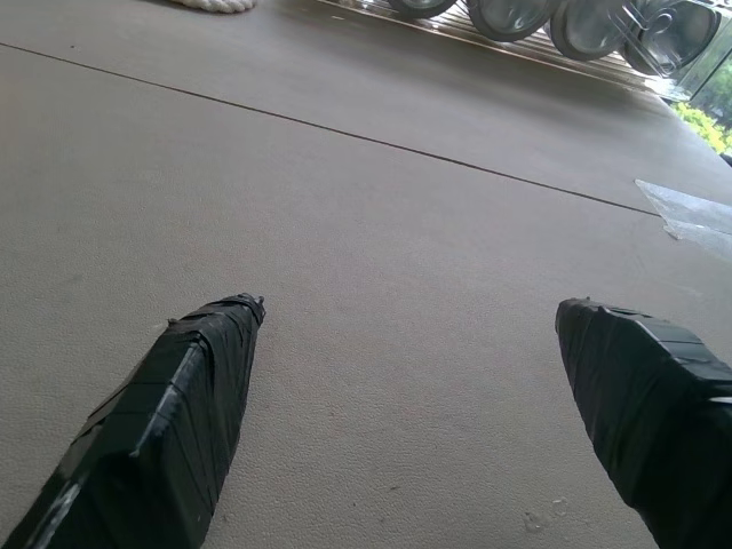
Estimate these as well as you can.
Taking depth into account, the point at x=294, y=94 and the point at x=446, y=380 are 19cm apart.
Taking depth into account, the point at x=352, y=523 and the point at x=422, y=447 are 3cm apart.
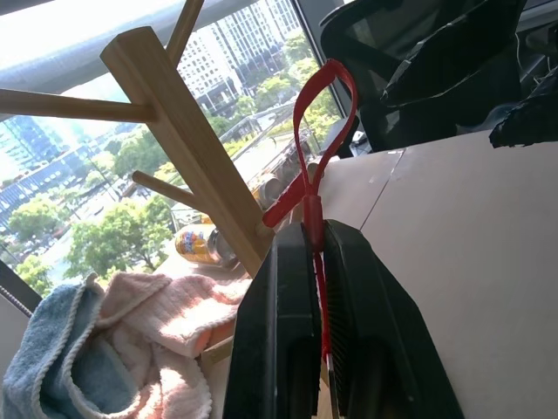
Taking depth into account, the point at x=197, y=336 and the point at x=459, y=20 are 35cm apart.
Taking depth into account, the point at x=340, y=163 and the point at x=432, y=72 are 56cm apart.
